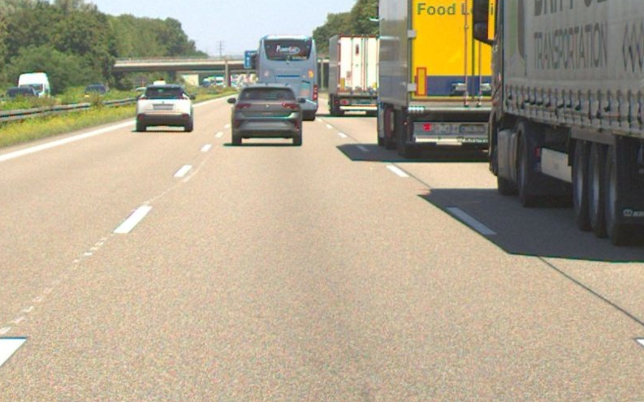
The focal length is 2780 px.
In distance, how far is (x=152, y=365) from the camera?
15.2 metres

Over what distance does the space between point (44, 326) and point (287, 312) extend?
6.46ft

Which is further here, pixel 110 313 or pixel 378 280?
pixel 378 280

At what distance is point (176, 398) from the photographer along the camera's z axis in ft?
44.8

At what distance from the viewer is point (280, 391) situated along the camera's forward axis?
1399cm

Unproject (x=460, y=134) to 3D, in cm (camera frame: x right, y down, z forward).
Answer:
(268, -127, 5354)

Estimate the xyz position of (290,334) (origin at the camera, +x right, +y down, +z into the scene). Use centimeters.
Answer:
(-19, 81, 1713)

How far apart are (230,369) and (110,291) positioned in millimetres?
5333

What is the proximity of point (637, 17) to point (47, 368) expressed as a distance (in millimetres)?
11996

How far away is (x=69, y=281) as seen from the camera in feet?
69.7

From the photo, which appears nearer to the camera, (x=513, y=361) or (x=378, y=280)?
(x=513, y=361)

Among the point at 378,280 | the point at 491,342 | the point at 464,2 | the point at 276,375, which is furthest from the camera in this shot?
the point at 464,2

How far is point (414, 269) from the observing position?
23.2 metres

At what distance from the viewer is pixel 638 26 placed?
25.8 meters

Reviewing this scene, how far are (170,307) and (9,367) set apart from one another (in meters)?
4.30

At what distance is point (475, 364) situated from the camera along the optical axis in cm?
1535

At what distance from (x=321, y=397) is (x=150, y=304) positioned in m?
5.93

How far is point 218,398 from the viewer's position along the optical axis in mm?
13689

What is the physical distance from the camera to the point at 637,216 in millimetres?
26799

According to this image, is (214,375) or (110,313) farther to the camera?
(110,313)

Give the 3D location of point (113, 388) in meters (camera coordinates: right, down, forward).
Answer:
(-1.05, 0.94, 14.03)

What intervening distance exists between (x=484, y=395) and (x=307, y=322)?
13.8 feet

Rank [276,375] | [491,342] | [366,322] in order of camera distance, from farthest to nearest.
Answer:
[366,322] → [491,342] → [276,375]
